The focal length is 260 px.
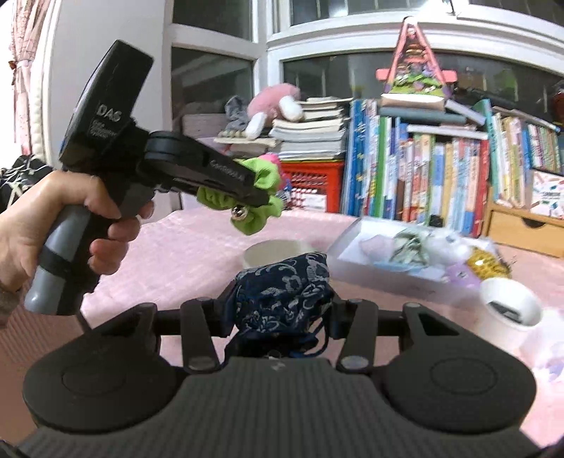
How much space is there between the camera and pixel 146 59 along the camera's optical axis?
0.120 metres

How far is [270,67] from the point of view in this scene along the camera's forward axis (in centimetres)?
87.3

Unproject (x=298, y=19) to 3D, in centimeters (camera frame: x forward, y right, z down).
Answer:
(80.4, 7.6, -81.1)

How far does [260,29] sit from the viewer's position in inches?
31.37

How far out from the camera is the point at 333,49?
72.3 centimetres

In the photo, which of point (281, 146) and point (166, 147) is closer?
point (166, 147)

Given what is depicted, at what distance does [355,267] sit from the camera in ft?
1.147

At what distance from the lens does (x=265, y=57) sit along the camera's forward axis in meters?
0.860

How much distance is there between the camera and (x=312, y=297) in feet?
0.363

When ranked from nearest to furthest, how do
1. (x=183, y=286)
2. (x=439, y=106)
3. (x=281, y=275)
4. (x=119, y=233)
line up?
(x=281, y=275)
(x=119, y=233)
(x=183, y=286)
(x=439, y=106)

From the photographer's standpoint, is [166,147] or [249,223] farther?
[249,223]

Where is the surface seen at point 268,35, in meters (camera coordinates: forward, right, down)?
(0.808, -0.040, -0.716)

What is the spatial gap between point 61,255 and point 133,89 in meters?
0.110

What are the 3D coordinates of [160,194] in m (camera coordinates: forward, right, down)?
(0.644, -0.314, -0.079)

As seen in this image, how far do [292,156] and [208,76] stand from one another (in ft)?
1.309

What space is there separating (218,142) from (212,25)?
42.3 centimetres

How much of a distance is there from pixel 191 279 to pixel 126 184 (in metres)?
0.265

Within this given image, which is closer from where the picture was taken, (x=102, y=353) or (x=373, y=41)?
(x=102, y=353)

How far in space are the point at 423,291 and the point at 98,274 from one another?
355 mm

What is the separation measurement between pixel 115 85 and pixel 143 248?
0.445m

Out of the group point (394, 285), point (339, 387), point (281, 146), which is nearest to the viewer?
point (339, 387)

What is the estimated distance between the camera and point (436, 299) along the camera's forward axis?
29.4 centimetres

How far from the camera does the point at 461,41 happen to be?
475mm
